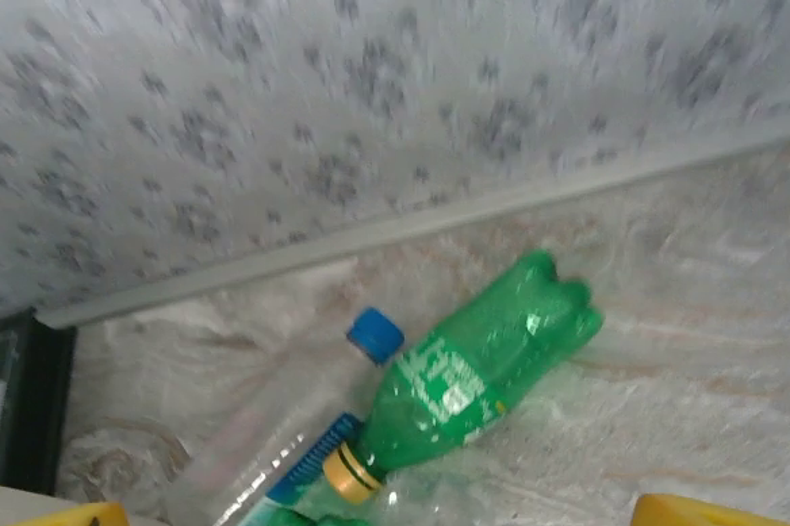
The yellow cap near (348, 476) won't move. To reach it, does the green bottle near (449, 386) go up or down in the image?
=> down
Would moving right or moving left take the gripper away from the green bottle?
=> left
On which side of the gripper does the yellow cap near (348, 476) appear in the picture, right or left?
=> left
